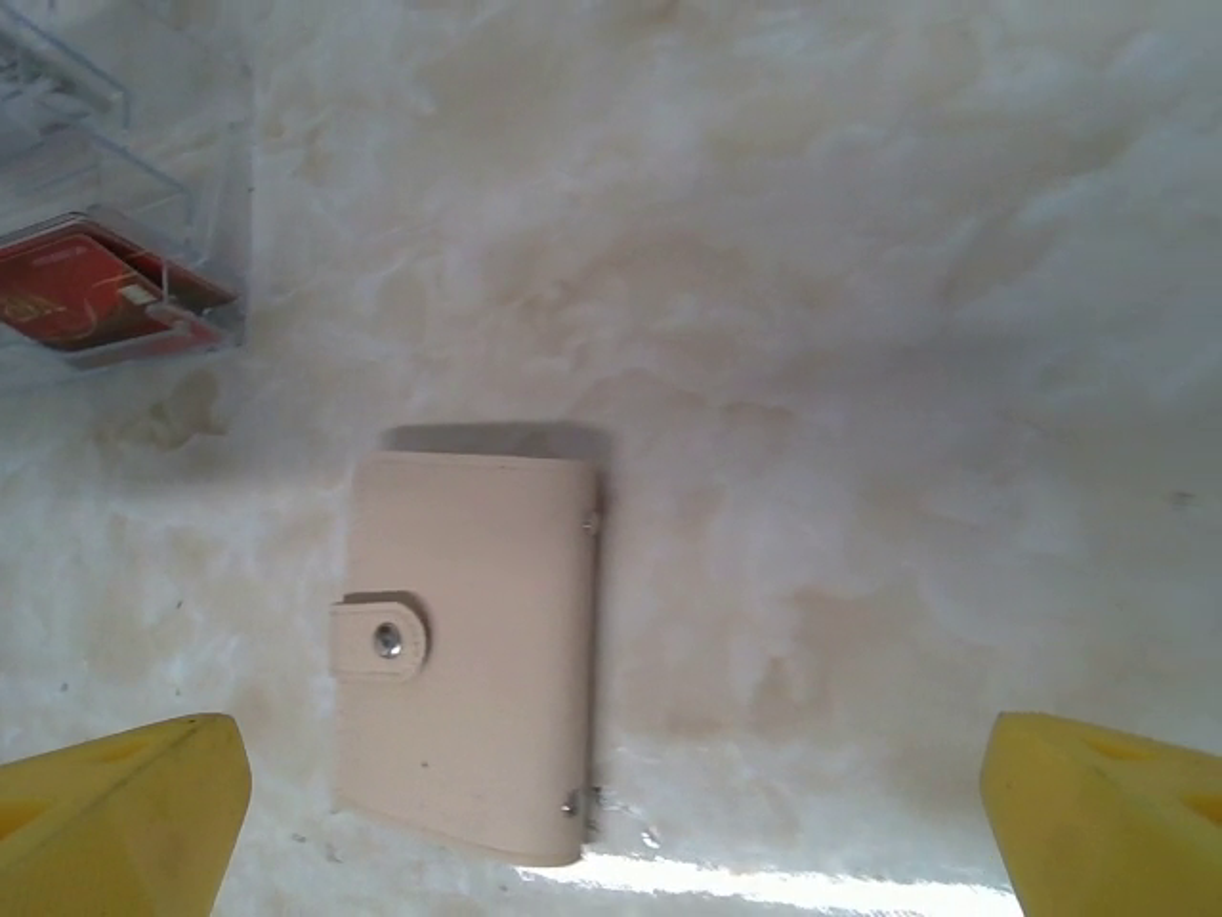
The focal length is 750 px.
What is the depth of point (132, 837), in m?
0.074
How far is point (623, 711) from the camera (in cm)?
19.8
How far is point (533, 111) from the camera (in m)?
0.224
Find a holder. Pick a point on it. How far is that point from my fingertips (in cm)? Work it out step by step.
Where the fingertips would meet: at (616, 750), depth: about 9.3 cm
Holder: at (480, 652), depth: about 20.1 cm
Ahead = object depth - fingertip depth = 20.1 - 9.3 = 10.8 cm
Right of the fingertips: about -3.6 cm
Down from the fingertips: about 1.4 cm
Straight-line distance = sqrt(ahead^2 + right^2 + down^2) = sqrt(10.8^2 + (-3.6)^2 + 1.4^2) = 11.5 cm
